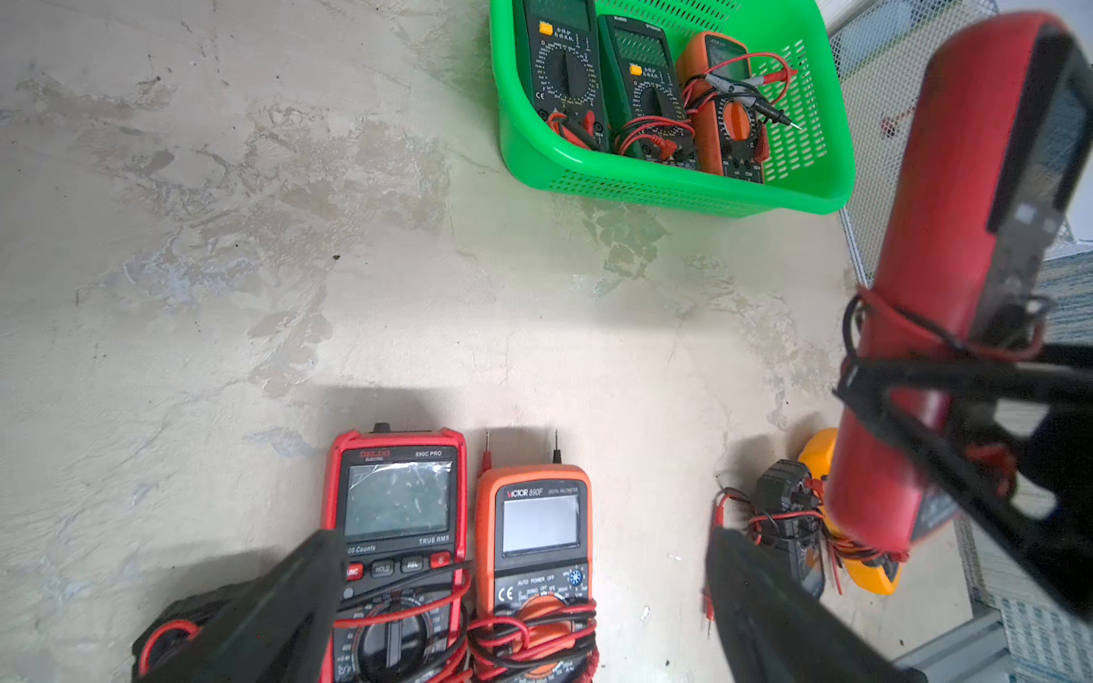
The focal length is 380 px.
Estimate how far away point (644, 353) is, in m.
0.360
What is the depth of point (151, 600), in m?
0.205
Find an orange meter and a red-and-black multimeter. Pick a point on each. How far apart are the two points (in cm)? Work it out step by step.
Orange meter: pixel (533, 636), depth ≈ 23.2 cm
Red-and-black multimeter: pixel (396, 475), depth ≈ 22.1 cm
Difference in the image plane ≈ 12.4 cm
Depth difference = 23.2 - 22.1 = 1.1 cm
Straight-line distance = sqrt(difference in the image plane^2 + depth difference^2) = sqrt(12.4^2 + 1.1^2) = 12.4 cm
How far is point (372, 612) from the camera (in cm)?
20.0
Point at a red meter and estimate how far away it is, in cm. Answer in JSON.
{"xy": [931, 321], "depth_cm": 14.2}
